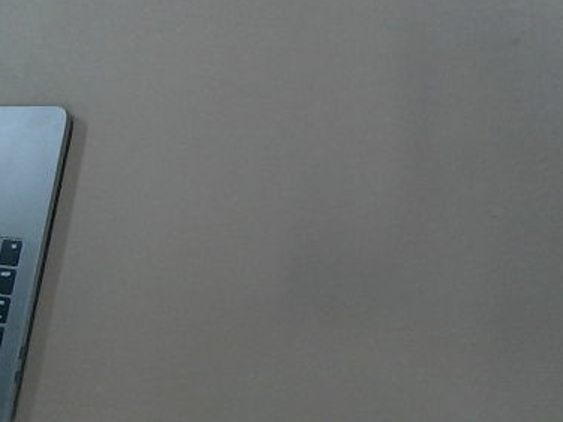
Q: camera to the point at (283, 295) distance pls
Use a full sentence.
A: From where the picture was taken, the point at (283, 295) is about 38.1 centimetres away.
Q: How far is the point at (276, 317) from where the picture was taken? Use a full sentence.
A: The point at (276, 317) lies at roughly 37.9 centimetres from the camera.
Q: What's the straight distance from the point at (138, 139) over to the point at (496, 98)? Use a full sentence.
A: The point at (496, 98) lies at a distance from the point at (138, 139) of about 22.3 centimetres.
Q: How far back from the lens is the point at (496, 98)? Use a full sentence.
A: In this image, the depth of the point at (496, 98) is roughly 35.7 centimetres.
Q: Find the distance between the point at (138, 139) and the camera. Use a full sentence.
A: The z-distance from the camera to the point at (138, 139) is 44.8 centimetres.
